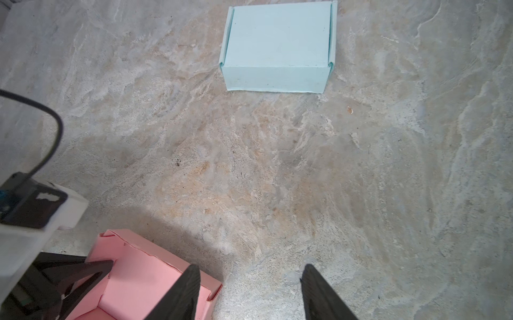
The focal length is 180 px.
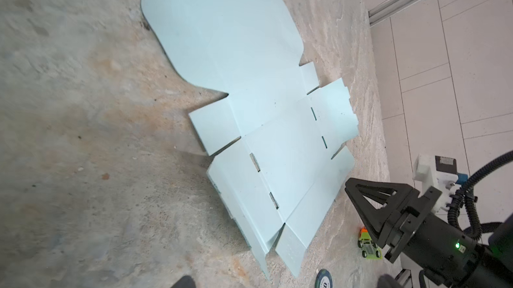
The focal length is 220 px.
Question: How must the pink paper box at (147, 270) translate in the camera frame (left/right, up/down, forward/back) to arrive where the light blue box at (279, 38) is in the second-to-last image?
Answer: right: 18.0 centimetres; up: 29.9 centimetres; forward: 0.6 centimetres

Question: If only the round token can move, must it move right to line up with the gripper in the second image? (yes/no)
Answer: no

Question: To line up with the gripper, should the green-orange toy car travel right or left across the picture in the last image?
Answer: left

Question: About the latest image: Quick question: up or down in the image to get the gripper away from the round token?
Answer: up

